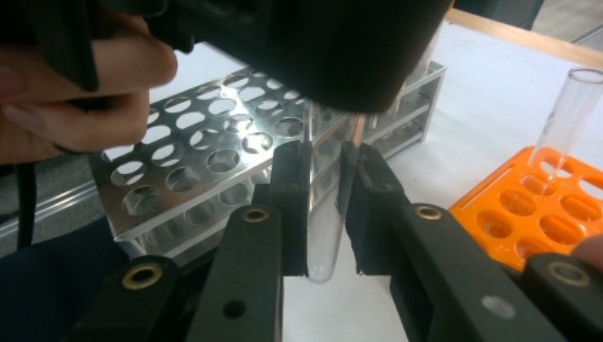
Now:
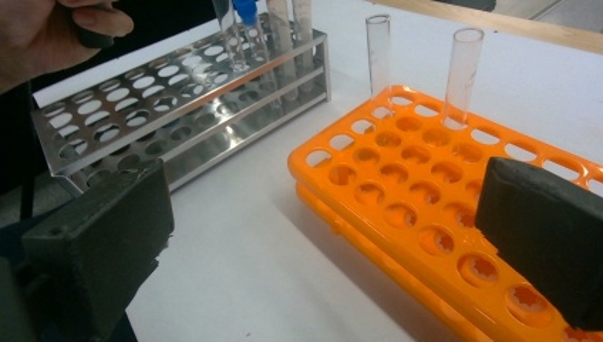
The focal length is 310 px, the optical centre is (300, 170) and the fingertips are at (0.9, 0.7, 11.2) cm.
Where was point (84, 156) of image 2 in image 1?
[158, 214]
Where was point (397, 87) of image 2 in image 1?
[544, 149]
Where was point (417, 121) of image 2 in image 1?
[587, 205]
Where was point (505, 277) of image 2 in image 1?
out of view
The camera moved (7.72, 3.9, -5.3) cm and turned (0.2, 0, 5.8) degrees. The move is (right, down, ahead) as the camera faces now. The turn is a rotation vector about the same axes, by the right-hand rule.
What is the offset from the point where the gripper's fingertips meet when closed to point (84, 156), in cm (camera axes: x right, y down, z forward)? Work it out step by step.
Same point in image 1: (158, 214)
Lens distortion: small
Without the rotation = (158, 214) rotated by (-0.2, 0, -5.8) degrees = (163, 229)
Shift in x = 163 - 84 = 79 px
Pixels from centre = 163 - 300 = -137 px
Depth = (focal length * move right - pixels from centre * move ahead) / shift = (310 * 7.72 - (-137) * (-5.3)) / 79 = (2393.2 - 726.1) / 79 = 1667.1 / 79 = 21.1 cm
Right of the camera: about -14.9 cm
Down from the camera: about -1.0 cm
From the fingertips = (right, down, depth) - fingertips = (-14.9, -1.0, 21.1) - (0.9, 0.7, 11.2) = (-15.8, -1.7, 9.9) cm
Between the fingers? no
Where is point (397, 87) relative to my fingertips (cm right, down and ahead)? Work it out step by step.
Same point in image 1: (544, 149)
Lens distortion: small
Without the rotation = (544, 149) rotated by (-0.2, 0, -5.8) degrees = (541, 126)
Shift in x = 541 - 397 = 144 px
Pixels from centre = 541 - 300 = 241 px
Depth = (focal length * move right - pixels from centre * move ahead) / shift = (310 * 7.72 - 241 * (-5.3)) / 144 = (2393.2 - (-1277.3)) / 144 = 3670.5 / 144 = 25.5 cm
Right of the camera = (x - centre x) * depth / focal length = (397 - 300) * 25.5 / 310 = 8.0 cm
Down from the camera = (y - centre y) * depth / focal length = (87 - 170) * 25.5 / 310 = -6.8 cm
From the fingertips = (right, down, depth) - fingertips = (8.0, -6.8, 25.5) - (0.9, 0.7, 11.2) = (7.1, -7.5, 14.3) cm
Between the fingers? no
